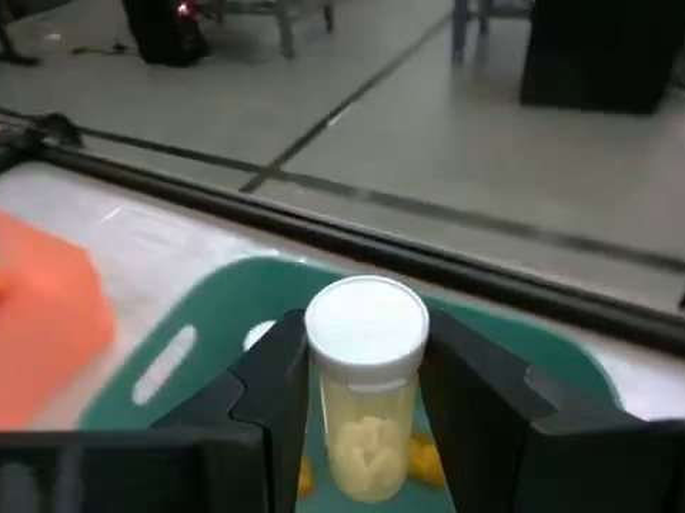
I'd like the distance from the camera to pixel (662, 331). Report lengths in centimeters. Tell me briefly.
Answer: Relative to the camera, pixel (662, 331) sits at a depth of 27.0 centimeters.
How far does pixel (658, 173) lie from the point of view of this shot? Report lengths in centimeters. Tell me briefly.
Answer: In this image, the depth of pixel (658, 173) is roughly 179.1 centimeters.
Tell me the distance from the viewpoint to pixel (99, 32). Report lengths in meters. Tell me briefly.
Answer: Relative to the camera, pixel (99, 32) sits at a depth of 3.849 meters.
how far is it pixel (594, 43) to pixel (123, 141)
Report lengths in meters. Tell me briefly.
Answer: Straight-line distance, pixel (594, 43) to pixel (123, 141): 2.306 meters.
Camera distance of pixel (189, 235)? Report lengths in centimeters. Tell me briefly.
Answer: The depth of pixel (189, 235) is 42.3 centimeters.
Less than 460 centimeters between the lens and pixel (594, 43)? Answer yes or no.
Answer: yes
